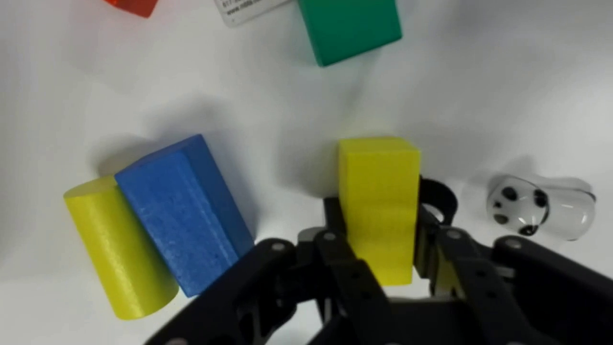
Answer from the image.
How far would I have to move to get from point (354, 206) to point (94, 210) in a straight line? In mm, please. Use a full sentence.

A straight line from point (354, 206) to point (94, 210) would be 102 millimetres long.

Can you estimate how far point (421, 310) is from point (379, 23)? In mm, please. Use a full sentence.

As the crow flies, point (379, 23) to point (421, 310) is 91 millimetres.

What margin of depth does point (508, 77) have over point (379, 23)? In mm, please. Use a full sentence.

The depth offset of point (508, 77) relative to point (379, 23) is 37 millimetres.

